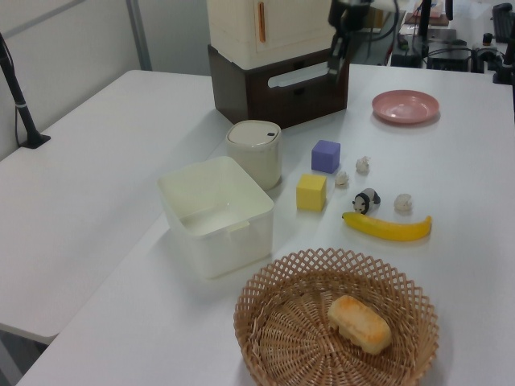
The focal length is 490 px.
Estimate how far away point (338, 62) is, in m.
0.99
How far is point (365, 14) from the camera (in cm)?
94.4
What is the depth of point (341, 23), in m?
0.95
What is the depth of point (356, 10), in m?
0.93
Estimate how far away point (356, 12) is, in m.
0.93
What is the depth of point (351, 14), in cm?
93.2
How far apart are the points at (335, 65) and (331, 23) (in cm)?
8.6
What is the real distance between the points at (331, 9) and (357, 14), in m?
0.05
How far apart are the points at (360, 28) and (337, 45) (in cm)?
5.3
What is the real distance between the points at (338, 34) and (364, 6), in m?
0.07
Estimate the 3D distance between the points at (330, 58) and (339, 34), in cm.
4.9
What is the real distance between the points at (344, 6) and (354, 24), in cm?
4.0
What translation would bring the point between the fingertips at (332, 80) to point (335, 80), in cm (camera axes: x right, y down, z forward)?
0.3, 0.5, -1.5
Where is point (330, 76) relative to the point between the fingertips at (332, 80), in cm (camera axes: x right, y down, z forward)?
-0.8, -0.3, -1.8
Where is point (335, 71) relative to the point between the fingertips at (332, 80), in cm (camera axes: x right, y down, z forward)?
0.1, -1.1, -2.8
